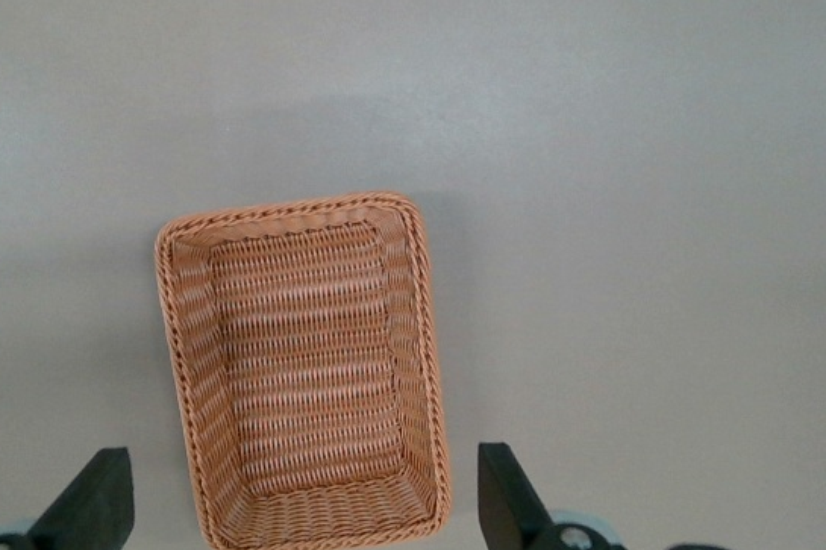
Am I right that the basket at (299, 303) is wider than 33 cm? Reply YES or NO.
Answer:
NO
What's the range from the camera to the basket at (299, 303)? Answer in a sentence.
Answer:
The image puts the basket at (299, 303) at a depth of 58.6 cm.
